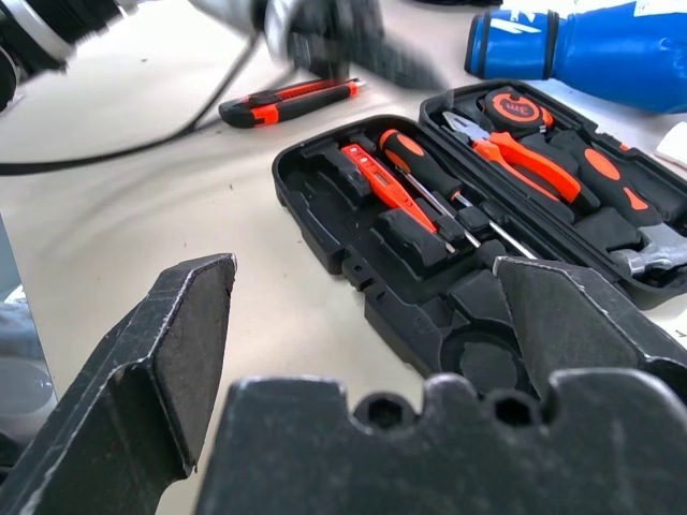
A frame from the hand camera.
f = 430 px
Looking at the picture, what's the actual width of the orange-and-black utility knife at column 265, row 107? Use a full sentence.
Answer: The orange-and-black utility knife at column 265, row 107 has a width of 3.1 centimeters.
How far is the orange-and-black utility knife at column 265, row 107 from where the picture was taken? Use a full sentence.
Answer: The distance from the camera to the orange-and-black utility knife at column 265, row 107 is 37.1 centimeters.
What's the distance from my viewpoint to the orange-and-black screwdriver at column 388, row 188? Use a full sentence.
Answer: The distance from the camera to the orange-and-black screwdriver at column 388, row 188 comes out to 31.0 centimeters.
